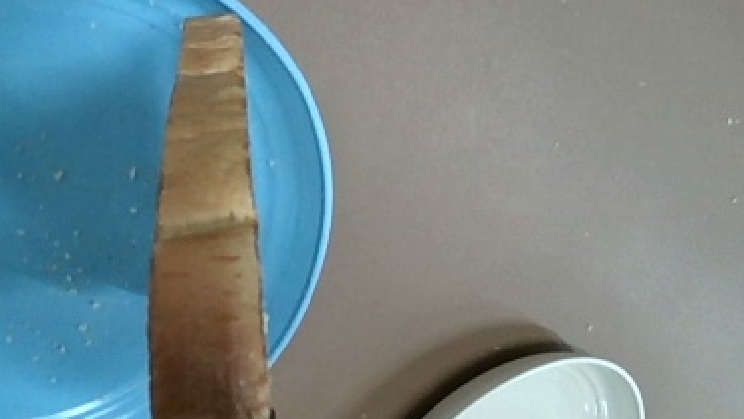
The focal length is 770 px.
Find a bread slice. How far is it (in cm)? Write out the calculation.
Pixel: (211, 275)
Opposite edges: (152, 274), (261, 267)
Size in pixels = sqrt((261 - 152)^2 + (274 - 267)^2) = 109 px
Real size: about 1.7 cm
Depth = focal length * real size / size in pixels = 770 * 1.7 / 109 = 12.0 cm
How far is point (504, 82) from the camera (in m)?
0.331
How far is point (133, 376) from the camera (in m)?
0.294
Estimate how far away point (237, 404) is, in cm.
11.4
